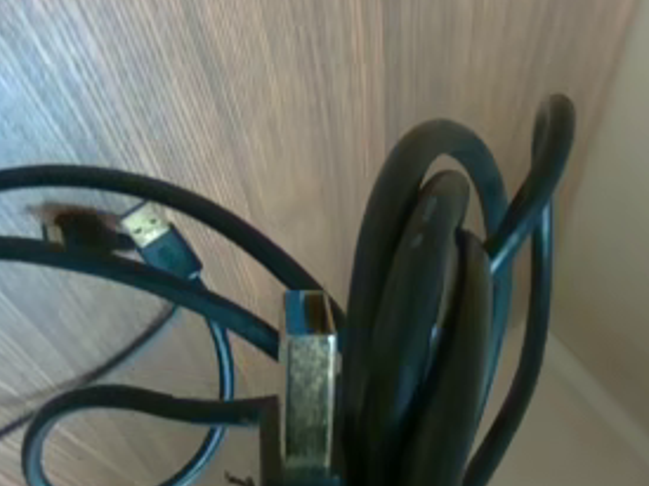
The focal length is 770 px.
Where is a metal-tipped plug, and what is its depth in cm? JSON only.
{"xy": [310, 369], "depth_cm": 7.4}
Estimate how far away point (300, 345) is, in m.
0.07
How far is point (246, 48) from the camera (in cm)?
35.5
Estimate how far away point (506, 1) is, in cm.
45.8
